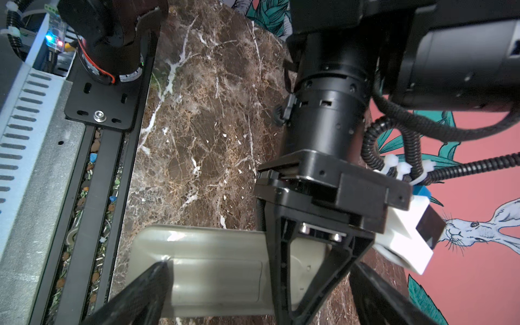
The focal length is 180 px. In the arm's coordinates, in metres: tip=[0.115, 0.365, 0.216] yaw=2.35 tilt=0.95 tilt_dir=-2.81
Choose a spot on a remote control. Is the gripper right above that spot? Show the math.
Remote control: at (213, 253)
Spot straight below the gripper: (238, 268)
Offset right in the image ≈ -0.015 m
Offset up in the image ≈ 0.008 m
Image right, in the arm's axes = (cos(yaw), sin(yaw)) = (cos(2.35), sin(2.35)) = (-0.703, 0.711)
Image up, in the arm's axes = (-sin(yaw), cos(yaw)) = (-0.711, -0.703)
Move = offset right × image right + offset up × image up = -0.015 × (-0.703, 0.711) + 0.008 × (-0.711, -0.703) = (0.005, -0.016) m
Target = tip + move = (0.115, 0.365) + (0.005, -0.016) = (0.120, 0.349) m
Length of the move = √(0.005² + (-0.016)²) = 0.017 m
Lined up (within 0.02 m)? 0.017 < 0.02, so yes
